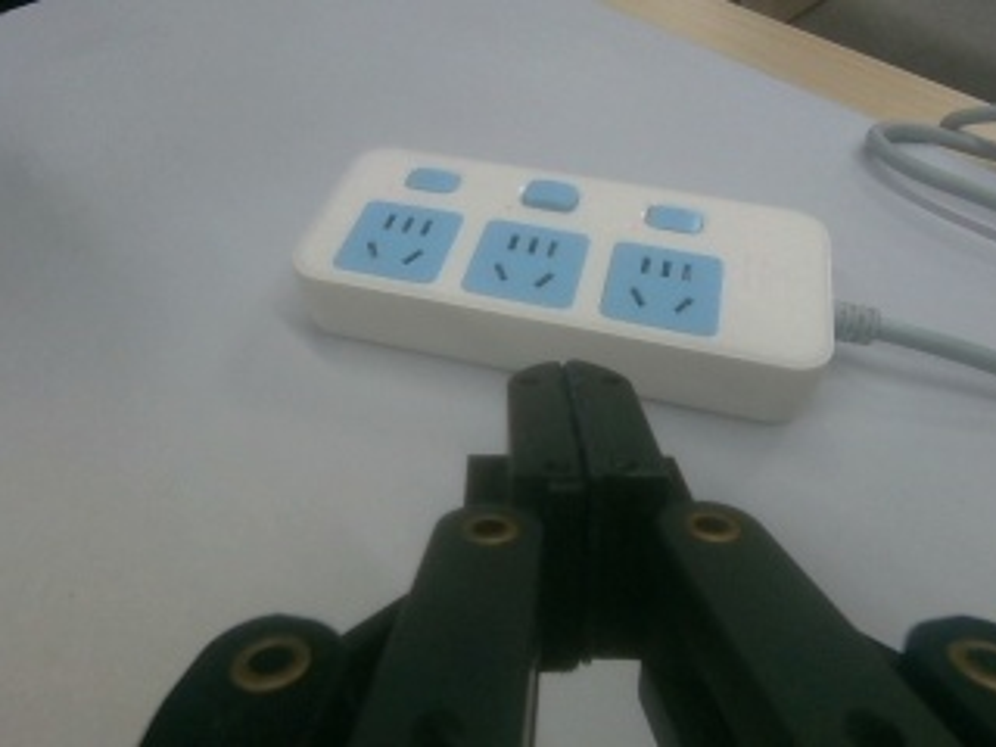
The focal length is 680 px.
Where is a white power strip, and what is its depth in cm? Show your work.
Location: (512, 269)
Opposite edges: (310, 230), (831, 325)
Size in the image = sqrt((831 - 310)**2 + (325 - 230)**2) = 530 px
True size ~ 16.4 cm
Depth = focal length * true size / size in the image = 680 * 16.4 / 530 = 21.0 cm
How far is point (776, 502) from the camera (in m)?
0.20
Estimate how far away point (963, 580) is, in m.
0.18
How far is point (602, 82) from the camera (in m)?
0.33
